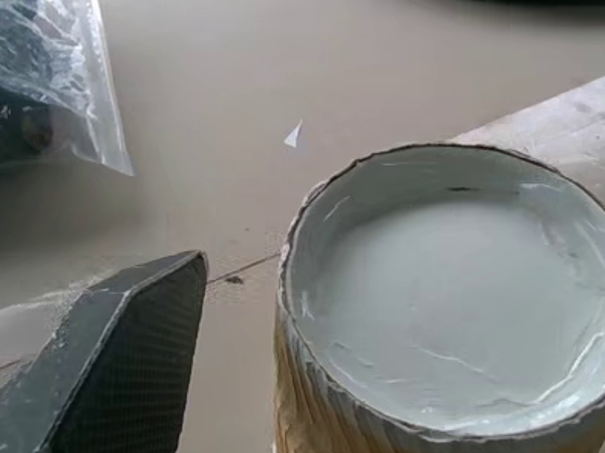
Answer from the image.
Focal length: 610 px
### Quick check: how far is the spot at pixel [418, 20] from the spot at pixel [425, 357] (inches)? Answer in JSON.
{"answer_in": 8.9}

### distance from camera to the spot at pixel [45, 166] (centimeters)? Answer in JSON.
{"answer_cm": 21.0}

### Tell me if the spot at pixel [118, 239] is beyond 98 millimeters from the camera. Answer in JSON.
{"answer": true}

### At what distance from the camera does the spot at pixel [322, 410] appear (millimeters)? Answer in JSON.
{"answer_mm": 76}

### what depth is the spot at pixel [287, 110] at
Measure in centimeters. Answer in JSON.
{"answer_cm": 23.0}

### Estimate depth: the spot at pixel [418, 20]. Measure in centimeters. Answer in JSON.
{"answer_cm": 27.0}

